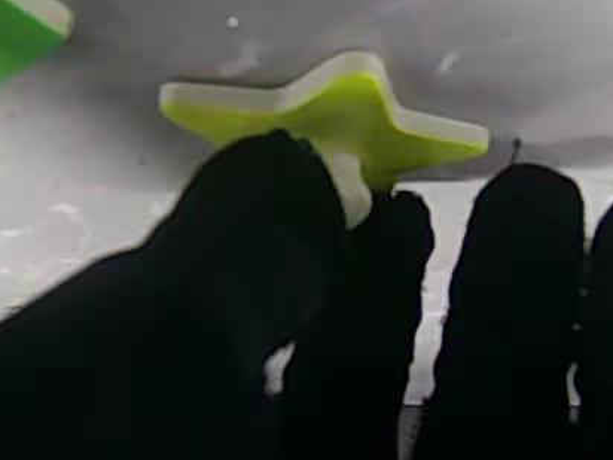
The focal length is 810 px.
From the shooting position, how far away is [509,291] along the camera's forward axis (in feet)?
0.363

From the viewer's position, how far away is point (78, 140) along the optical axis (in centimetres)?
12.9

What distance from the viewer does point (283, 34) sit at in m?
0.098

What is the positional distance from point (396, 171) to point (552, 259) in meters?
0.027

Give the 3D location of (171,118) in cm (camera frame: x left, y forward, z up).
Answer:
(1.8, 11.7, 1.6)

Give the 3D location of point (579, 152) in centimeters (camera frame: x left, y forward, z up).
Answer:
(-4.3, 12.3, 1.2)

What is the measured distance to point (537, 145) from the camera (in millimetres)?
121

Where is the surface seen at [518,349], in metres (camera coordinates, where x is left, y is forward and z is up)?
(-0.029, 0.108, -0.016)

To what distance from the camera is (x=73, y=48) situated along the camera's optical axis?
0.337 feet

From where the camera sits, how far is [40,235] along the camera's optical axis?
17.6 centimetres

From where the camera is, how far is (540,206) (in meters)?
0.114

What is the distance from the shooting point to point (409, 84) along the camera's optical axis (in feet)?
0.349

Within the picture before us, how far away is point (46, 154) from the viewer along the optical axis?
0.441 ft
